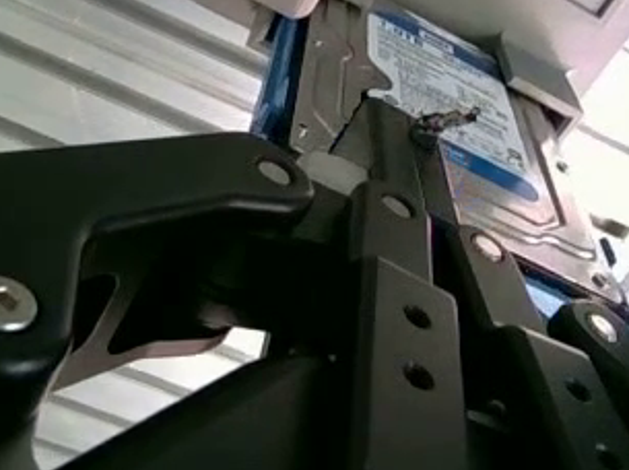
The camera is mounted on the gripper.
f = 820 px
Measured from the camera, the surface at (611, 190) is 0.377m away.
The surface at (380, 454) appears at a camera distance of 0.072m.
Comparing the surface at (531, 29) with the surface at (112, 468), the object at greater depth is the surface at (531, 29).
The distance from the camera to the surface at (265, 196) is 0.107m.
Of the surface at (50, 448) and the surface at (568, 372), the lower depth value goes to the surface at (568, 372).
